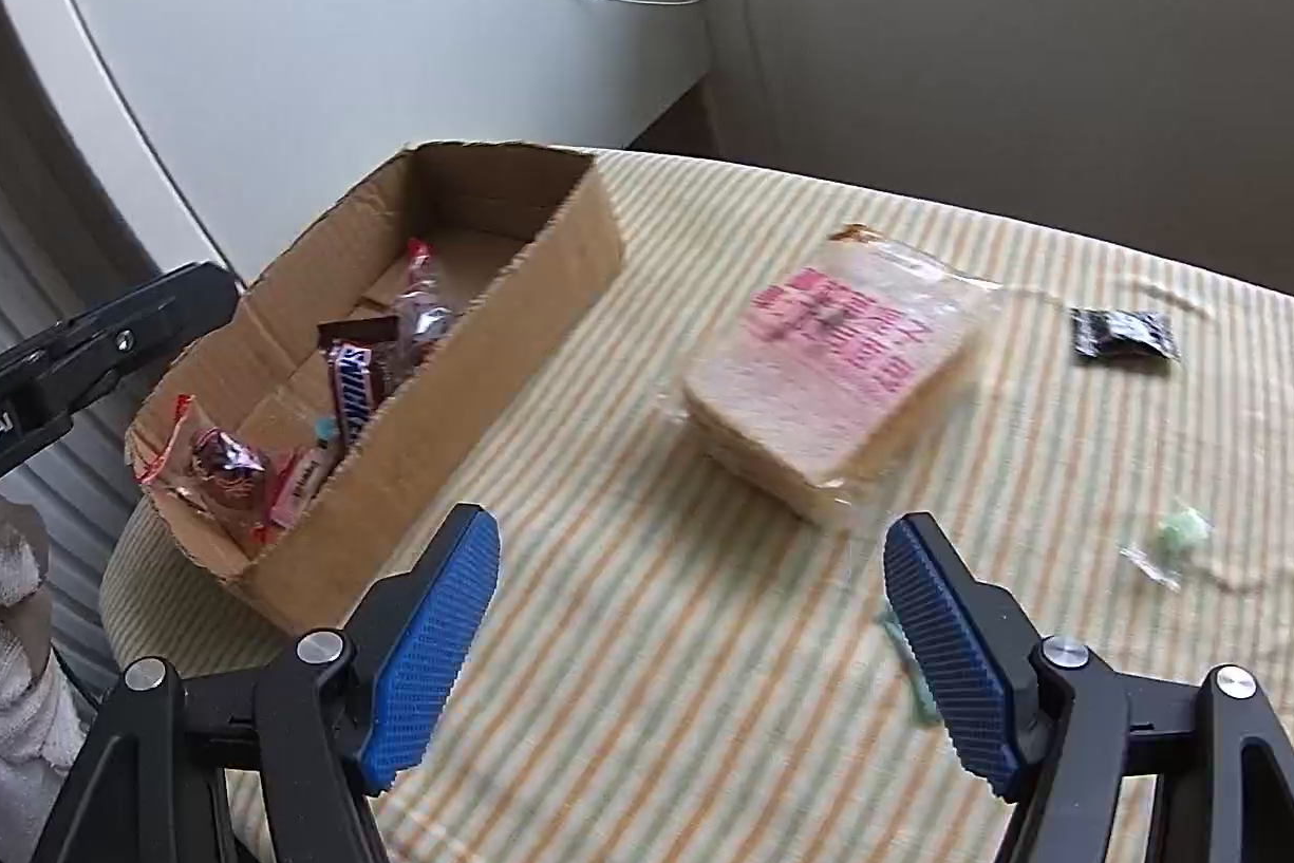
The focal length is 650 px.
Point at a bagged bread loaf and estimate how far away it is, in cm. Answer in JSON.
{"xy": [843, 361], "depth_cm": 22.8}
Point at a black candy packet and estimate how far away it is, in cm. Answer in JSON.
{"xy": [1102, 333], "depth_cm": 24.9}
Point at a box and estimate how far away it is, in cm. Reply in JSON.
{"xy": [550, 232], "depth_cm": 28.1}
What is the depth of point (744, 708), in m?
0.188
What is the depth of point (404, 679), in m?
0.071
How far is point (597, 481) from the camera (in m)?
0.262
